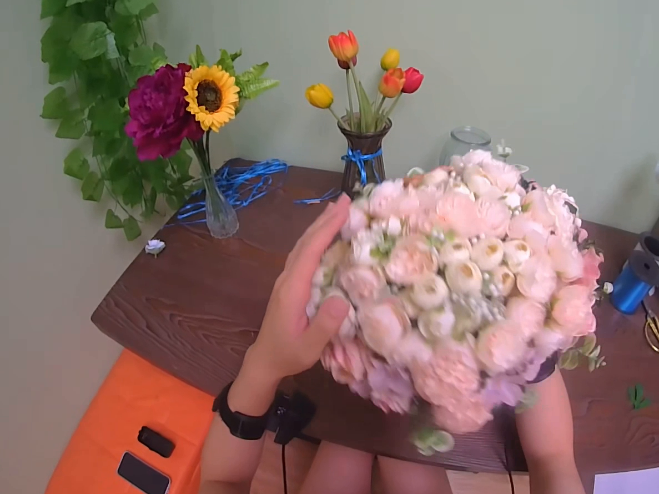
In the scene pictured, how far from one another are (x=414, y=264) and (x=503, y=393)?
0.12 metres

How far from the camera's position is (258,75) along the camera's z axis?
20.36 inches

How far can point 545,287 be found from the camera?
20.3 centimetres

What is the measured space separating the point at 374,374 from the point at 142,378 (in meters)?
0.82

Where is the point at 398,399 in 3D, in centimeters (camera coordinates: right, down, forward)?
(5.2, 12.3, 25.1)

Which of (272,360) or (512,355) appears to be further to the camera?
(272,360)

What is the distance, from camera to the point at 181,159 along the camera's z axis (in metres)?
0.84

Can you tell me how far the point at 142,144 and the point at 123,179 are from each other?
0.40m

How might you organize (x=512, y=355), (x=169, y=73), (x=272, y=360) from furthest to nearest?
(x=169, y=73)
(x=272, y=360)
(x=512, y=355)

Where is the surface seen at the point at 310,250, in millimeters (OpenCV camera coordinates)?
(-14, 3, 254)

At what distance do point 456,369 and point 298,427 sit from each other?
0.20 meters

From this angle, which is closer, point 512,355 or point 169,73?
point 512,355

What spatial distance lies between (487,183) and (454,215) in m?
0.04

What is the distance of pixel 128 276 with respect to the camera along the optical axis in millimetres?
641

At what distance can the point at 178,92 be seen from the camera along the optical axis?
1.374 feet

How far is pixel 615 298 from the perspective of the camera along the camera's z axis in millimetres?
481

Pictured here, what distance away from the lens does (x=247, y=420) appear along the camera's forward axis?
0.30 m

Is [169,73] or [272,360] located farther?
[169,73]

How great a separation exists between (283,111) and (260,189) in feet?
0.88

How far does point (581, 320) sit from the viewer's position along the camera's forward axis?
193mm

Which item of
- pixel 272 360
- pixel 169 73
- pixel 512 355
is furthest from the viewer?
pixel 169 73

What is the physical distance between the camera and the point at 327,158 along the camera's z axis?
0.89m

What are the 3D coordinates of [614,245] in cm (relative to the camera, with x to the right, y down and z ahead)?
(66.2, 0.8, 59.5)
